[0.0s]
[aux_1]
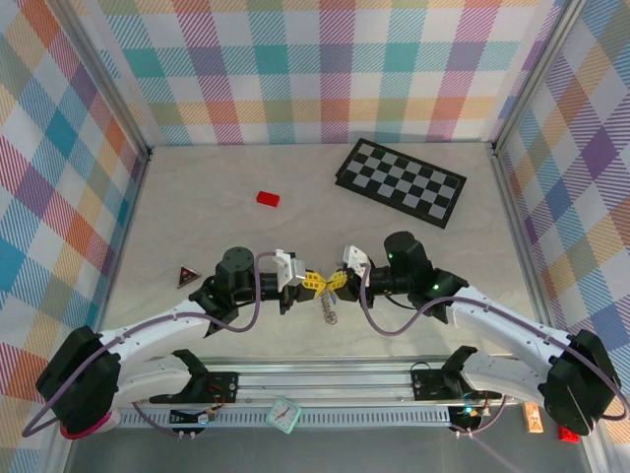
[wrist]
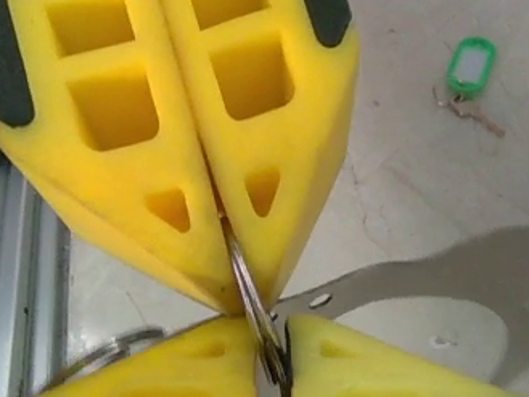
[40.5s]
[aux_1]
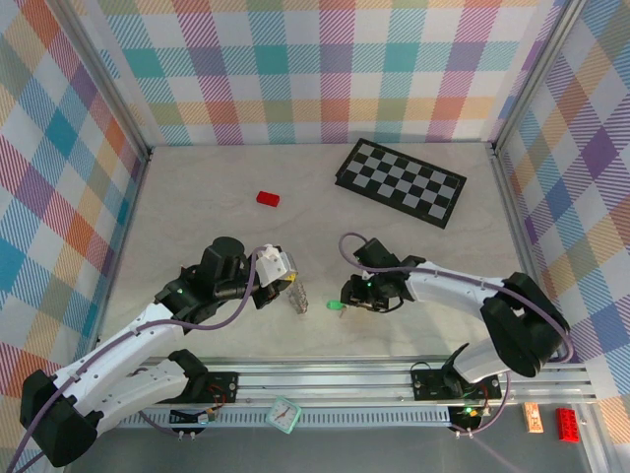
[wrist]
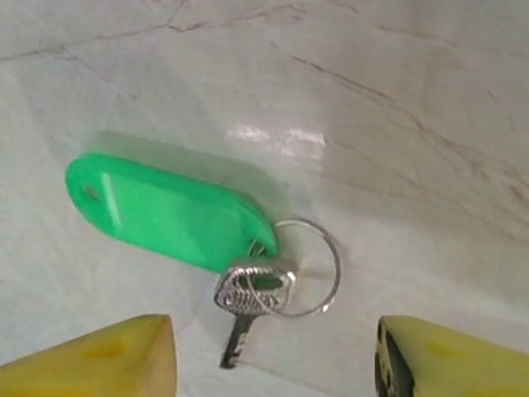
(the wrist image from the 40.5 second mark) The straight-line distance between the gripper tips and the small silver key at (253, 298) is 0.025 metres.
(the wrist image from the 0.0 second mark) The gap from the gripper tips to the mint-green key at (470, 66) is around 0.300 metres.
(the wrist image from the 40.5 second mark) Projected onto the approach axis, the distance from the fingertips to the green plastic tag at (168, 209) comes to 0.033 metres.
